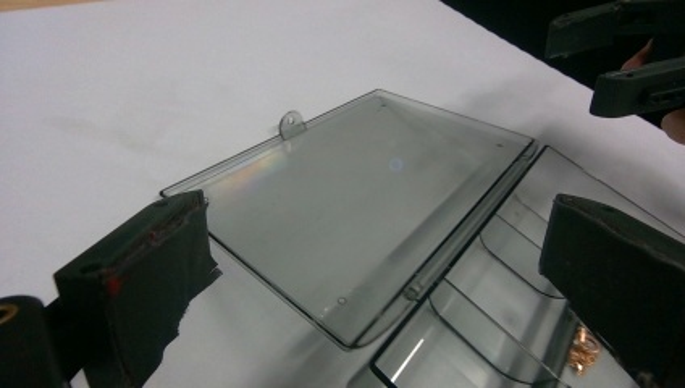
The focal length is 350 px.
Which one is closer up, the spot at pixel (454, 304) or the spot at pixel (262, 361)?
the spot at pixel (262, 361)

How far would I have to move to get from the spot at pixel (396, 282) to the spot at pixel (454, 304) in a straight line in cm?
approximately 3.1 centimeters

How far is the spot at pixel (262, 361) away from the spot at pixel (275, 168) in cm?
approximately 10.5 centimeters

